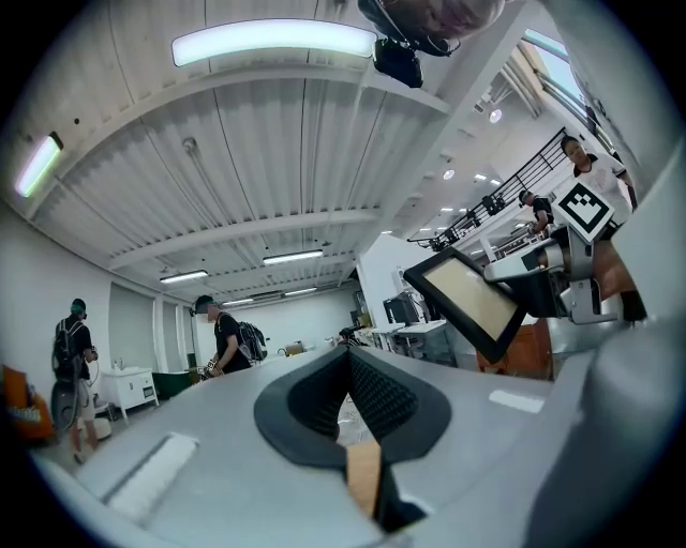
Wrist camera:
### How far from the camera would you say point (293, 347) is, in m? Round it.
5.34 m.

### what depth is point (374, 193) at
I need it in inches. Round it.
About 92 in from the camera.

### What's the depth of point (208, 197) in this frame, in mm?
I'd estimate 1502 mm.

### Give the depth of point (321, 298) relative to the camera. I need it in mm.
Estimated at 6175 mm.

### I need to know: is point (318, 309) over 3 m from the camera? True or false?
True.

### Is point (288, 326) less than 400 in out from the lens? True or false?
True.

